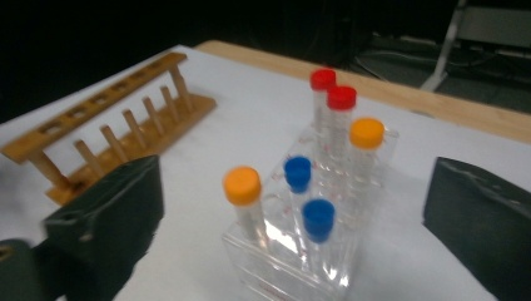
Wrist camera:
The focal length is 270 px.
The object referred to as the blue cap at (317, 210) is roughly 0.02 m long.
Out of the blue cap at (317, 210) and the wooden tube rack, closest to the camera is the blue cap.
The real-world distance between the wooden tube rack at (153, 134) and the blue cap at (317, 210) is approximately 0.30 m.
